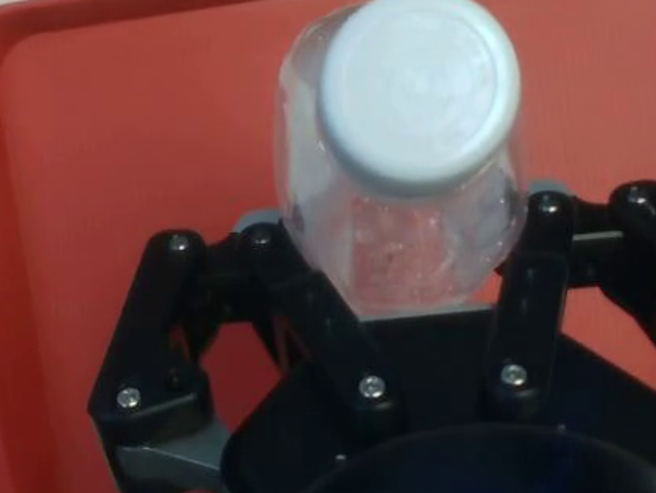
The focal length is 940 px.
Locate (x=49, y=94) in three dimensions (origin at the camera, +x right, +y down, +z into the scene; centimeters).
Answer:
(-11.8, -6.4, 40.1)

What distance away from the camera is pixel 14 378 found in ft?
1.251

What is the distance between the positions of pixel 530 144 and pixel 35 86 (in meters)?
0.209

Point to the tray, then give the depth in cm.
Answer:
[114,127], 40.1 cm

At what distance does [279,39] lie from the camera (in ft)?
1.322

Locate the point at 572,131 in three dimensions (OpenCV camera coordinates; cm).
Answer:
(10.1, -4.7, 40.6)

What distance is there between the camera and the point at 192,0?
398 millimetres

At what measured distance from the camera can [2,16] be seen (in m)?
0.391

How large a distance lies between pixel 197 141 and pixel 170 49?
0.040 m

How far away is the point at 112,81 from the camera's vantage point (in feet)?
1.316

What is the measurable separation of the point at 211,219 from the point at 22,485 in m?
0.134

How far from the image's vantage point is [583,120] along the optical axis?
0.406 meters

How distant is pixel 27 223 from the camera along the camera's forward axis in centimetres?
39.8

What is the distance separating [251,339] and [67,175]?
10.4cm

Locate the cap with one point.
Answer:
(418, 86)

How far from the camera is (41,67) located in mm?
401
